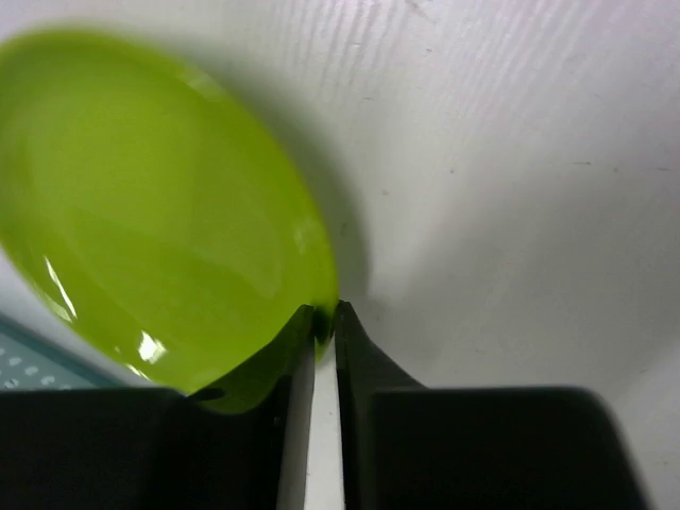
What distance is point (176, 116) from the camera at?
about 0.135 m
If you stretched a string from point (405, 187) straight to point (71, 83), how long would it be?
about 0.117 m
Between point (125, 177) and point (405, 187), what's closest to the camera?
point (405, 187)
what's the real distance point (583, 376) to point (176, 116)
about 0.162 m
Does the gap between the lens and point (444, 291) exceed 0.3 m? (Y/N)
N
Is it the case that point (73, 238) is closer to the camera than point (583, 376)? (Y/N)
N
